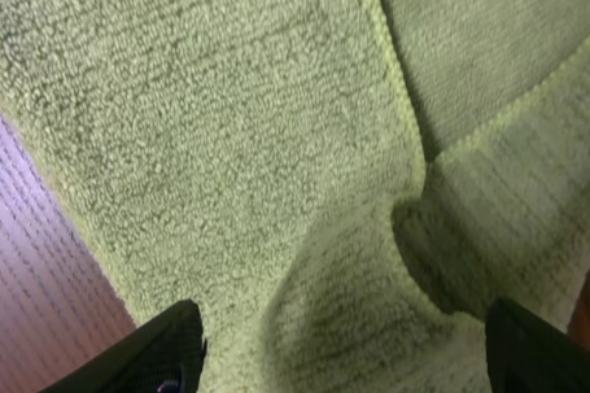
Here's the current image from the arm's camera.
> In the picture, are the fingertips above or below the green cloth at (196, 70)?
In the picture, the fingertips are below the green cloth at (196, 70).
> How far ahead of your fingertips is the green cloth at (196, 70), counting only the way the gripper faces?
Approx. 5.7 cm.
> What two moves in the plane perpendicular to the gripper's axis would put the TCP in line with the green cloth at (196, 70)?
It's 4.3 cm left and 4.8 cm up.
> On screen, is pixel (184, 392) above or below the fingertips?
Pixel (184, 392) appears below the fingertips in the shot.
